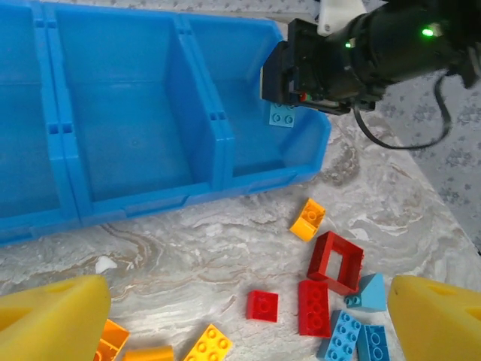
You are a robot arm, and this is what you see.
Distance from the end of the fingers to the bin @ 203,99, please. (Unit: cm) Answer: ~28 centimeters
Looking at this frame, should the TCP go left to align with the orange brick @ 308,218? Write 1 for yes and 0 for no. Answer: 0
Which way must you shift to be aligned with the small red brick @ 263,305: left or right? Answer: Right
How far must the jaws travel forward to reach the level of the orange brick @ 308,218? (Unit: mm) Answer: ~285 millimeters
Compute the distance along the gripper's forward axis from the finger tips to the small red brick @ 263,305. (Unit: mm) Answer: ~177 millimeters
